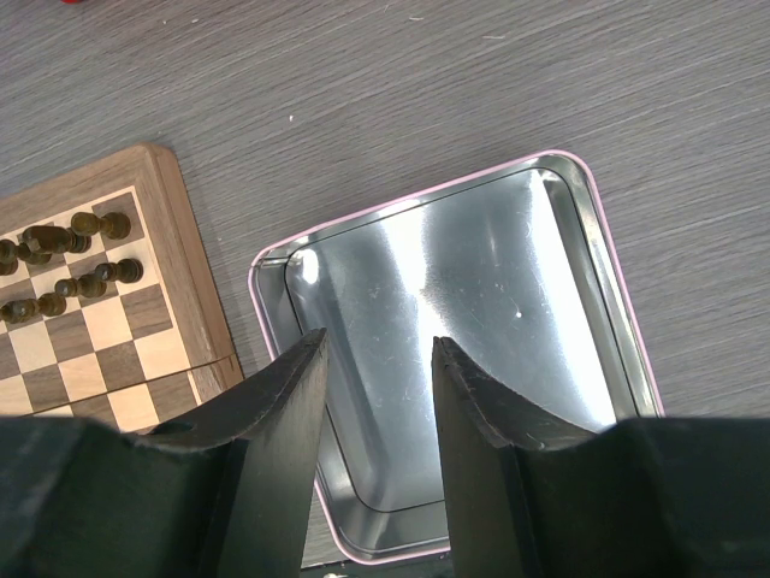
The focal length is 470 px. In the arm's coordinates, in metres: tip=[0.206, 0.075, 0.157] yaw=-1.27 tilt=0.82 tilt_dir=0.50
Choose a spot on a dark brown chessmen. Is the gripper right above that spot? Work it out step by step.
Dark brown chessmen: at (116, 225)
Where the gripper would land: (430, 300)
Gap right in the picture ~ -0.191 m
Gap up in the picture ~ 0.046 m
Picture right, in the arm's axes = (cos(yaw), sin(yaw)) = (cos(-1.27), sin(-1.27)) = (0.296, -0.955)
Picture up, in the arm's axes = (-sin(yaw), cos(yaw)) = (0.955, 0.296)
Move = gap right * picture right + gap up * picture up = -0.191 * (0.296, -0.955) + 0.046 * (0.955, 0.296) = (-0.013, 0.196) m
New position = tip + move = (0.206, 0.075) + (-0.013, 0.196) = (0.193, 0.271) m
Distance to move = sqrt((-0.013)**2 + 0.196**2) = 0.196 m
Lined up (within 0.02 m)? 0.196 >= 0.02, so no
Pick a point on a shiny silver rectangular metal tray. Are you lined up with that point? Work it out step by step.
Shiny silver rectangular metal tray: at (496, 259)
Where the gripper would land: (430, 300)
Gap right in the picture ~ 0.039 m
Gap up in the picture ~ 0.025 m
Picture right, in the arm's axes = (cos(yaw), sin(yaw)) = (cos(-1.27), sin(-1.27)) = (0.296, -0.955)
Picture up, in the arm's axes = (-sin(yaw), cos(yaw)) = (0.955, 0.296)
Move = gap right * picture right + gap up * picture up = 0.039 * (0.296, -0.955) + 0.025 * (0.955, 0.296) = (0.035, -0.030) m
New position = tip + move = (0.206, 0.075) + (0.035, -0.030) = (0.241, 0.045) m
Distance to move = sqrt(0.035**2 + (-0.030)**2) = 0.046 m
Lined up (within 0.02 m)? 0.046 >= 0.02, so no
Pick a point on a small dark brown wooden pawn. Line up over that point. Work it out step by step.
Small dark brown wooden pawn: at (43, 237)
Where the gripper would land: (430, 300)
Gap right in the picture ~ -0.222 m
Gap up in the picture ~ 0.037 m
Picture right, in the arm's axes = (cos(yaw), sin(yaw)) = (cos(-1.27), sin(-1.27)) = (0.296, -0.955)
Picture up, in the arm's axes = (-sin(yaw), cos(yaw)) = (0.955, 0.296)
Move = gap right * picture right + gap up * picture up = -0.222 * (0.296, -0.955) + 0.037 * (0.955, 0.296) = (-0.030, 0.223) m
New position = tip + move = (0.206, 0.075) + (-0.030, 0.223) = (0.176, 0.298) m
Distance to move = sqrt((-0.030)**2 + 0.223**2) = 0.225 m
Lined up to begin with (within 0.02 m)? 0.225 >= 0.02, so no
